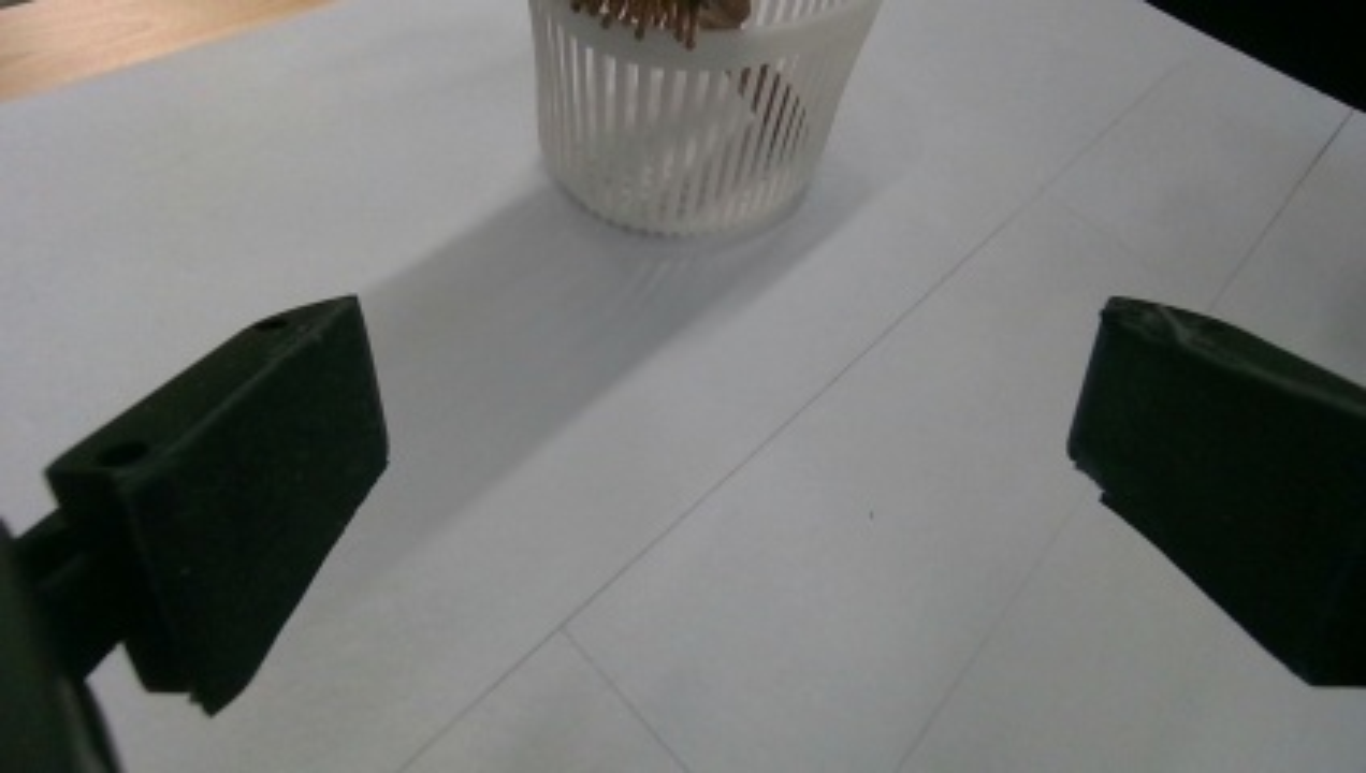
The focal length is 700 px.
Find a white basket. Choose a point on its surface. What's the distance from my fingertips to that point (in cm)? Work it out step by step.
Where the fingertips would meet: at (714, 356), depth ~ 10.8 cm
White basket: at (684, 133), depth ~ 23.7 cm
Forward = object depth - fingertip depth = 23.7 - 10.8 = 12.9 cm
Right of the fingertips ~ -0.4 cm
Down from the fingertips ~ -8.2 cm
Total distance = sqrt(forward**2 + right**2 + down**2) = sqrt(12.9**2 + (-0.4)**2 + (-8.2)**2) = 15.3 cm
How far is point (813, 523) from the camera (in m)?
0.229
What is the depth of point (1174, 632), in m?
0.228
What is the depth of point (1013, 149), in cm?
35.8
